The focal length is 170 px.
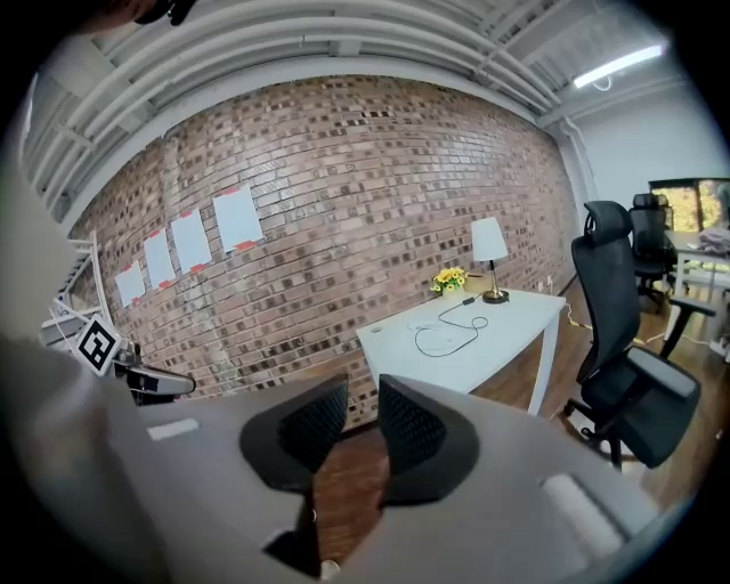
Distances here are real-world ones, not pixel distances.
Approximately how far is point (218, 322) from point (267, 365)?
0.344 m

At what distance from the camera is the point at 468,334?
21.20 inches

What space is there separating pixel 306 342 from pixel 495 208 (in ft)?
5.163

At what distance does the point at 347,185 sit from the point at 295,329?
2.540 ft

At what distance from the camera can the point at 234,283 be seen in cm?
72.1

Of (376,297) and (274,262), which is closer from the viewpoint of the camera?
(274,262)

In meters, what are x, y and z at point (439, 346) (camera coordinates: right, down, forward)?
(0.254, 0.190, 0.540)

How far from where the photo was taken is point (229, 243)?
0.692 meters

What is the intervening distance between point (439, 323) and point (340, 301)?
47.9cm

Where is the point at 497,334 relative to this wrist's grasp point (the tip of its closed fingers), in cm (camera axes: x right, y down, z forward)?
(44.6, 9.4, 36.7)

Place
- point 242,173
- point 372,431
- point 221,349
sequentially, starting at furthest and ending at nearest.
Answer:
point 372,431 → point 221,349 → point 242,173

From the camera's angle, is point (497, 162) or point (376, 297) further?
point (497, 162)

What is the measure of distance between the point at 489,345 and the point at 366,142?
3.641 ft

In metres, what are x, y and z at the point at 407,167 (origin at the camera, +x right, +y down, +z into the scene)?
(0.247, -0.708, 0.848)

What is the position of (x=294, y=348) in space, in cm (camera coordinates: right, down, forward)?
(-36.3, 30.3, 83.1)

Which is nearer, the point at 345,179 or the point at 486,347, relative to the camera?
the point at 486,347

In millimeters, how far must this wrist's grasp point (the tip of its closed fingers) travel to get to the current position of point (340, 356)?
854

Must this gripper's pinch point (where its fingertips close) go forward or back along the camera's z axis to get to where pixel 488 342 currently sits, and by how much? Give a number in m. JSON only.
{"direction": "forward", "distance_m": 0.354}

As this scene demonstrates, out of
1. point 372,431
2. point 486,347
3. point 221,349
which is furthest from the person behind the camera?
point 372,431

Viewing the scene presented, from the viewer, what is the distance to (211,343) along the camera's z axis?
717 millimetres

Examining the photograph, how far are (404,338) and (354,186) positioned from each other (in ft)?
2.511

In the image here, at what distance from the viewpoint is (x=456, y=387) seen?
0.356m

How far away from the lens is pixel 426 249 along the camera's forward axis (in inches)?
36.72

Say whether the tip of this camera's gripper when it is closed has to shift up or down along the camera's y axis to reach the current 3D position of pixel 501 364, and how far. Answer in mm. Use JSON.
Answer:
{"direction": "down", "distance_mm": 148}

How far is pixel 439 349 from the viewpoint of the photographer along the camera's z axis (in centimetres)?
52.1

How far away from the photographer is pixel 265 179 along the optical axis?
27.21 inches

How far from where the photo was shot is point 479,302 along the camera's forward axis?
732 mm
